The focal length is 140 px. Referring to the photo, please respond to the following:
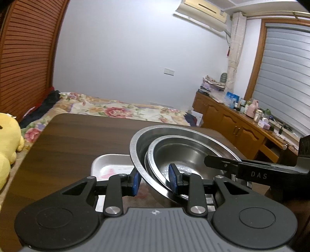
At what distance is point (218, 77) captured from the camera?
2.35 meters

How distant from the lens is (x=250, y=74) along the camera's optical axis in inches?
66.59

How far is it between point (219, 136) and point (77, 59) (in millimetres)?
2127

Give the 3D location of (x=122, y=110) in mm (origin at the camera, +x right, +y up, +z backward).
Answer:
(-316, 237, -1335)

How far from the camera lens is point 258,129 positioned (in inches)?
47.87

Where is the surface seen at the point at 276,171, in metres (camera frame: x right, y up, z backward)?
(0.136, -0.042, -0.118)

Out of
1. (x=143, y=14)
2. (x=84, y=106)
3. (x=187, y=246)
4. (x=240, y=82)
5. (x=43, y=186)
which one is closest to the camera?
(x=187, y=246)

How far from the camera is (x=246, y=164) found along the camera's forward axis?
0.15 metres

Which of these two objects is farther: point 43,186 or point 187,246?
point 43,186

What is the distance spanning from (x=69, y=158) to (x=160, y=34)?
221.5cm

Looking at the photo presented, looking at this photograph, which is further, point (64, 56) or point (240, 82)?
point (240, 82)

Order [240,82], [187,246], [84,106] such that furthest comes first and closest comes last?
[240,82]
[84,106]
[187,246]

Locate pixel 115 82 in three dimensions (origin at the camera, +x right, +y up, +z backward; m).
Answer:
(-0.625, 0.792, -2.030)

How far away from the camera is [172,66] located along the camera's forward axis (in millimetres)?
2115

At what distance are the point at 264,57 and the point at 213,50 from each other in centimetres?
92.5

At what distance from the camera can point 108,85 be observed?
6.626 feet

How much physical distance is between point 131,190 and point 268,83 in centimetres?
220.7

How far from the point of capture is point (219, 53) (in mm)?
2124

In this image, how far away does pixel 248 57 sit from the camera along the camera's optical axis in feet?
5.52

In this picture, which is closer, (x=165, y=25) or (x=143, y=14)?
(x=143, y=14)

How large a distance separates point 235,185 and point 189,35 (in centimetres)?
249.3

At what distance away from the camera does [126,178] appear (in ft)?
0.35

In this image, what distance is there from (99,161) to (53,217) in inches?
8.29
